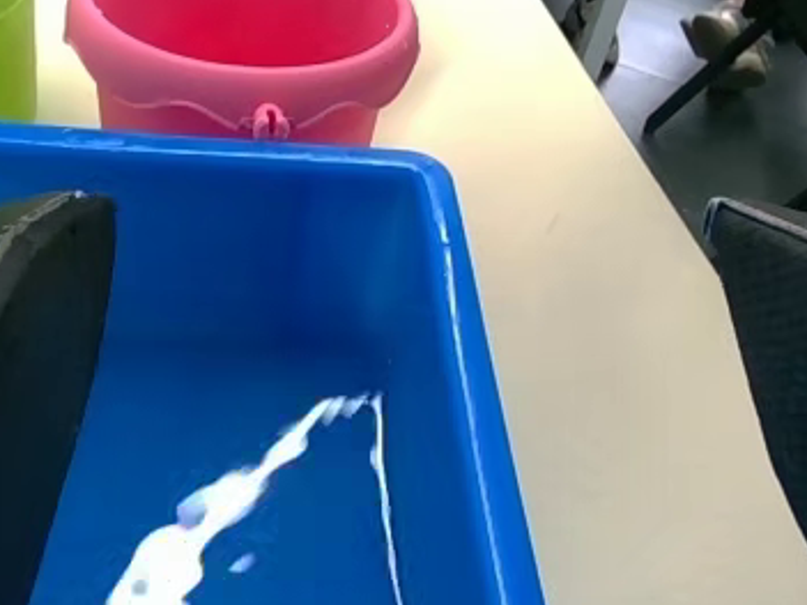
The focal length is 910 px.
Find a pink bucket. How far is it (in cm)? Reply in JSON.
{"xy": [208, 35], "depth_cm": 32.4}
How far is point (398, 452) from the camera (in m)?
0.22
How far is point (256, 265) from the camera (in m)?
0.25
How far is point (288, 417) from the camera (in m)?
0.24
